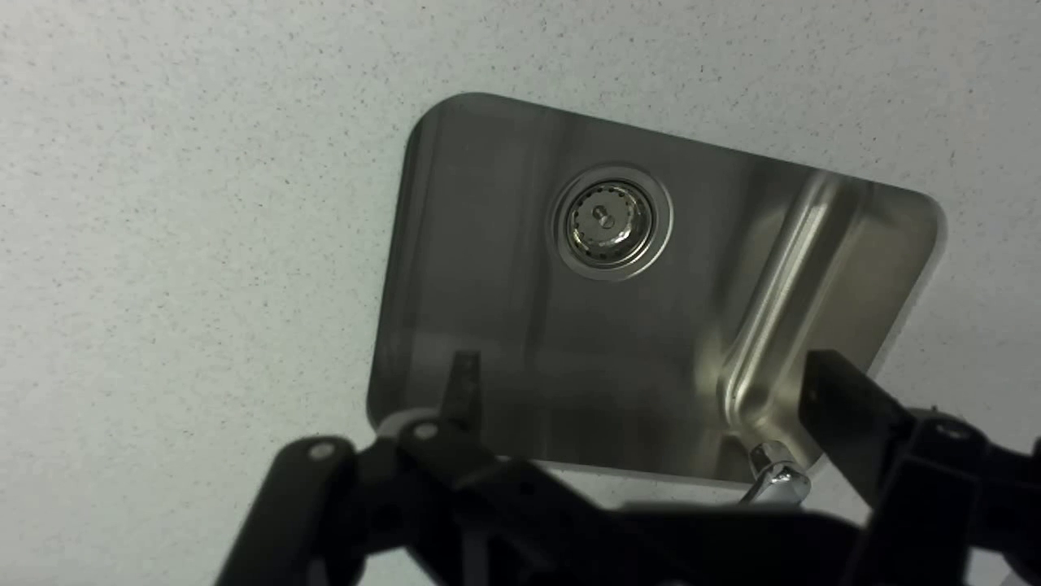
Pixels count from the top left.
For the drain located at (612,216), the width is 113 mm.
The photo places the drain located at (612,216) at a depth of 570 mm.
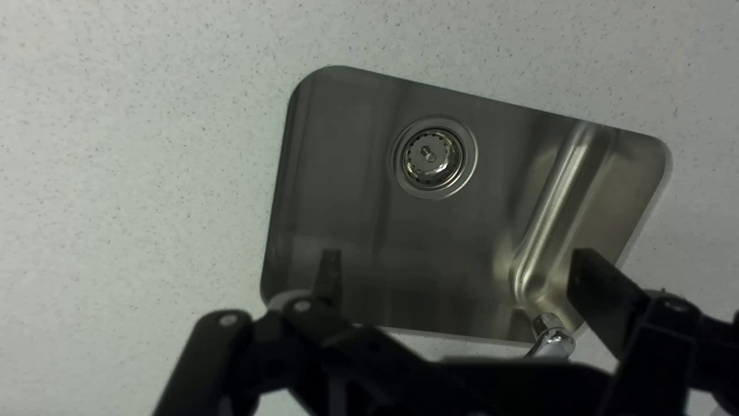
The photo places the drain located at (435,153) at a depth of 571 mm.
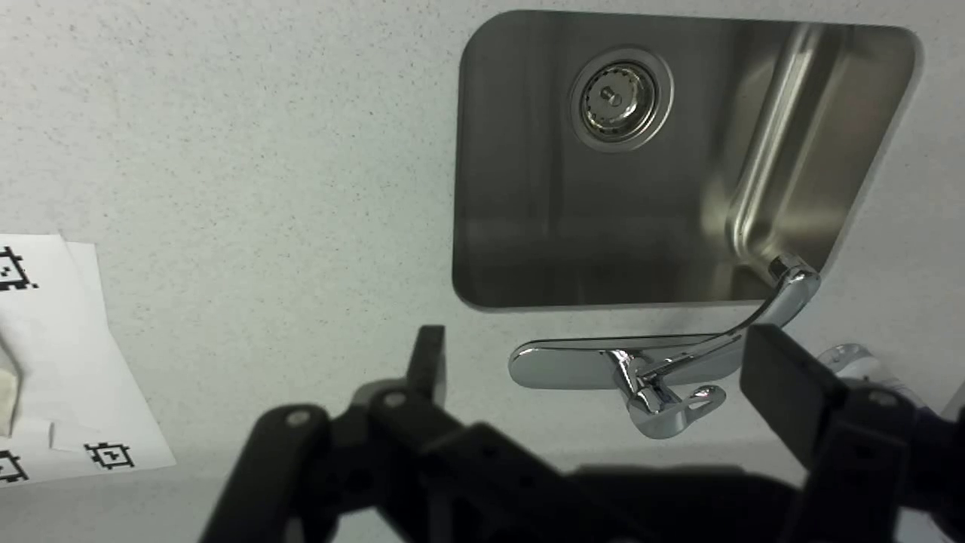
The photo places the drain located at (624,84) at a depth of 593 mm.
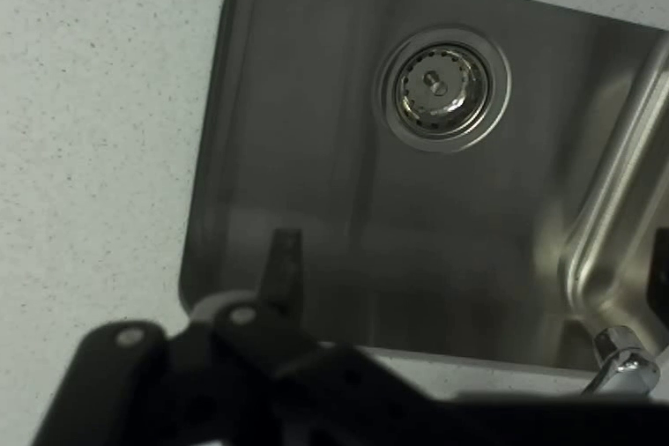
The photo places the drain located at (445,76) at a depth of 568 mm.
